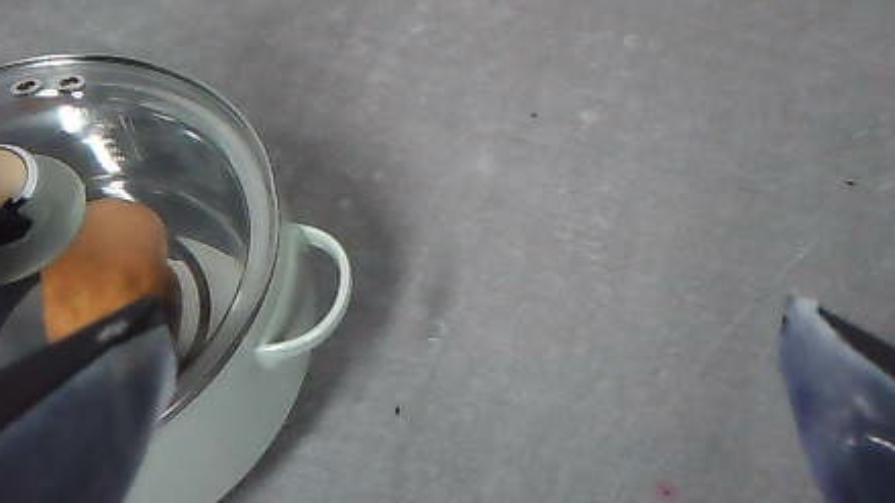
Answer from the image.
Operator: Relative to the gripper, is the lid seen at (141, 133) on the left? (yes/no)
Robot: Yes.
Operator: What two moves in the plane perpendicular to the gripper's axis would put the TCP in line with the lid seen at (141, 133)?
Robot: Go 7.4 inches to the left and 4.4 inches down.
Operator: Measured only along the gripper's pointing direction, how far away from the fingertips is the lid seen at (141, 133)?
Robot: The lid seen at (141, 133): 14.6 inches.
